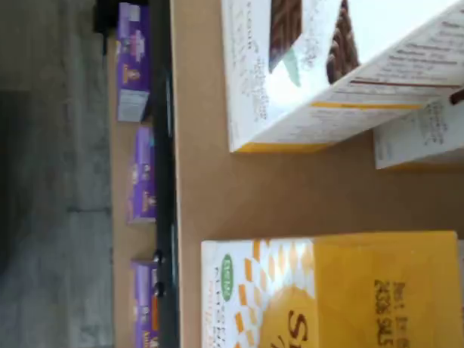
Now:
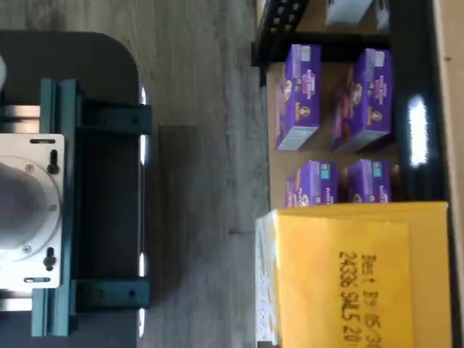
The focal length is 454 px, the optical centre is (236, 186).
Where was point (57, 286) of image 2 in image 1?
out of view
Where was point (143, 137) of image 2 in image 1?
out of view
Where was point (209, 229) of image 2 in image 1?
[43, 206]
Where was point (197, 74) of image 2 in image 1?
[30, 36]
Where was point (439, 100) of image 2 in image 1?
[168, 15]
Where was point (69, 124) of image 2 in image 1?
out of view
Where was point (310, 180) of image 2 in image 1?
[139, 146]
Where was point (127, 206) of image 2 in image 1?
out of view
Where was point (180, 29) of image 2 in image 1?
out of view
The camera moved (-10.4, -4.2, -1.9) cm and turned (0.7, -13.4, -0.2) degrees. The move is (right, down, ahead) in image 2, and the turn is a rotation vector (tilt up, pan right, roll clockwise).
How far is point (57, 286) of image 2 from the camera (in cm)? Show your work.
In image 1: out of view, so can't triangulate
Depth by eye ≈ 55.2 cm
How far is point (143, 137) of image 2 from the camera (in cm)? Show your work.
In image 1: out of view, so can't triangulate
Depth by eye ≈ 66.4 cm
